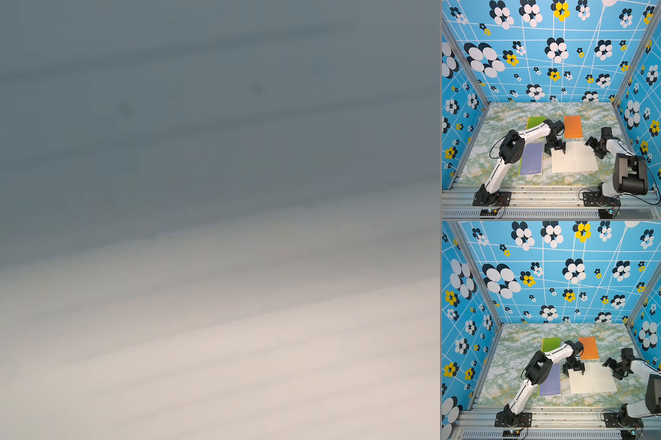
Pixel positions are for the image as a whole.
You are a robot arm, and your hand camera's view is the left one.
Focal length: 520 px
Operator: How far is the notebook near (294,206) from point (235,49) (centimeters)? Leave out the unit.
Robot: 1.8
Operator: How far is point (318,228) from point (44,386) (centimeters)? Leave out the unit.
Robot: 3.7
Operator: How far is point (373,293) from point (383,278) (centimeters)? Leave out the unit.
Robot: 0.2
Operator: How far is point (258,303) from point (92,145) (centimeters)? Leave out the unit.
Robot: 2.6
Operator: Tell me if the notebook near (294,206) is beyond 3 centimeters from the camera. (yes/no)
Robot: yes
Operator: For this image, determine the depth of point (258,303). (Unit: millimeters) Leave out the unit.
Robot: 62
